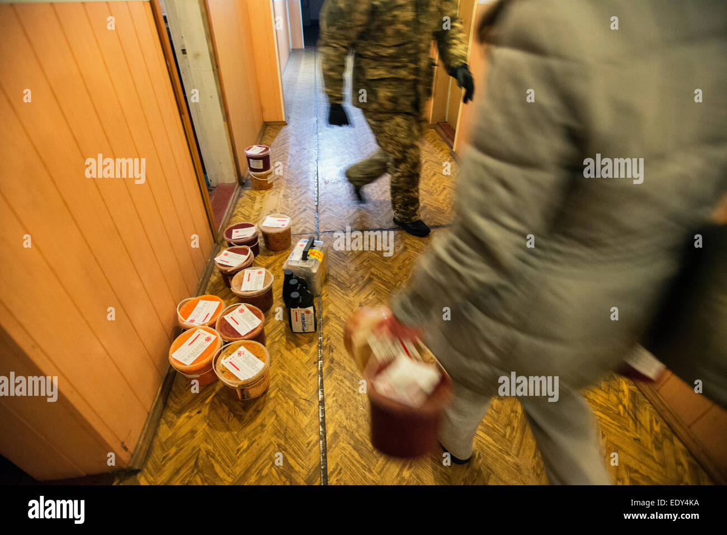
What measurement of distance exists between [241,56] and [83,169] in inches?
113

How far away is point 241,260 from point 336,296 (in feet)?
2.02

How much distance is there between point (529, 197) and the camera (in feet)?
2.02

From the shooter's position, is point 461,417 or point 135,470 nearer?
point 461,417

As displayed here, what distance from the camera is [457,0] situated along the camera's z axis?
85.4 inches

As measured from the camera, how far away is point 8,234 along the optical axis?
38.6 inches

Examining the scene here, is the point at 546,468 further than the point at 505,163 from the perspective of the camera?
Yes

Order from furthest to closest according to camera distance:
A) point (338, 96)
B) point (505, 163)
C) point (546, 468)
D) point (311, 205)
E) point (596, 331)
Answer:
point (311, 205) > point (338, 96) > point (546, 468) > point (596, 331) > point (505, 163)

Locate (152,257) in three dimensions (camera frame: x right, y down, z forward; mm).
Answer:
(-993, -45, 1731)

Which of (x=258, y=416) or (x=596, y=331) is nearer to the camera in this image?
(x=596, y=331)

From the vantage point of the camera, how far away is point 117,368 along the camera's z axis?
1432 mm

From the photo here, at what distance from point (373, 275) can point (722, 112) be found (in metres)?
1.98

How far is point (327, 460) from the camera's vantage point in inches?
60.4

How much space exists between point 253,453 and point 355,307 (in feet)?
3.14

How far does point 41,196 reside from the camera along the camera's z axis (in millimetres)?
1092

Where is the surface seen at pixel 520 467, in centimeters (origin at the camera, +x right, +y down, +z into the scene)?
(65, 83, 152)

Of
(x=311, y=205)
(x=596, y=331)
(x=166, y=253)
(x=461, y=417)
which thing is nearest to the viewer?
(x=596, y=331)

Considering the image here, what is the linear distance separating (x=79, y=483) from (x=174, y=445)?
339 millimetres

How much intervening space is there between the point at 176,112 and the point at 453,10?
5.56 ft

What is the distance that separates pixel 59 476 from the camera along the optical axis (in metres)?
1.43

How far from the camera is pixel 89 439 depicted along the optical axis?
135 cm

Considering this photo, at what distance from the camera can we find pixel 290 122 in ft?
15.2

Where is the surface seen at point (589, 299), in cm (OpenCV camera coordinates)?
(43, 6, 70)
